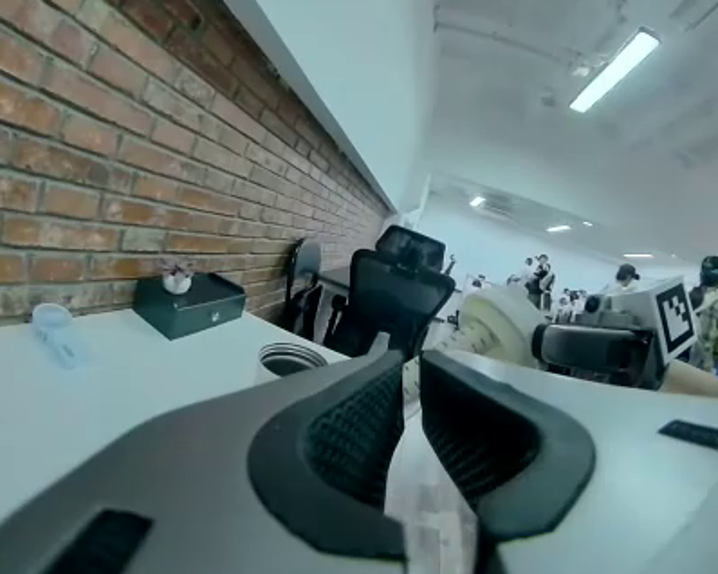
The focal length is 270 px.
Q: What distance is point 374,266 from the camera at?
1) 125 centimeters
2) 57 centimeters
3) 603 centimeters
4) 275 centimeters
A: 1
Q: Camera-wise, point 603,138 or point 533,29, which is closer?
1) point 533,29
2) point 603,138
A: 1
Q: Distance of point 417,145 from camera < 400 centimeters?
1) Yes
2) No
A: 1
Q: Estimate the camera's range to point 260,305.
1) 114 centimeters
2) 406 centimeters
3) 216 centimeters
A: 1
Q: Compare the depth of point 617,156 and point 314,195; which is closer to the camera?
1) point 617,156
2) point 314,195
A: 2
